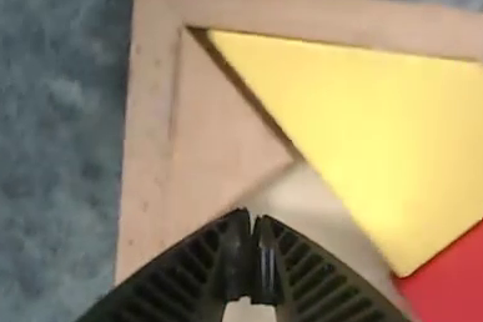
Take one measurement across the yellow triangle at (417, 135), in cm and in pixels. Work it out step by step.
Physical size ≈ 5.1 cm
Edges: (400, 275), (427, 58)
Size in the image = √((427 − 400)² + (275 − 58)²) = 219 px
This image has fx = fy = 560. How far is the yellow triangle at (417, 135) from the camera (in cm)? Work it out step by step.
Depth = focal length × physical size ÷ size in the image = 560 × 5.1 ÷ 219 = 13.0 cm
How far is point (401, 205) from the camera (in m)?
0.131
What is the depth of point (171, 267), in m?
0.105
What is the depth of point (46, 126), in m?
0.121
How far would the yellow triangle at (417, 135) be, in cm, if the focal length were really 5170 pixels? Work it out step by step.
Depth = focal length × physical size ÷ size in the image = 5170 × 5.1 ÷ 219 = 120.4 cm
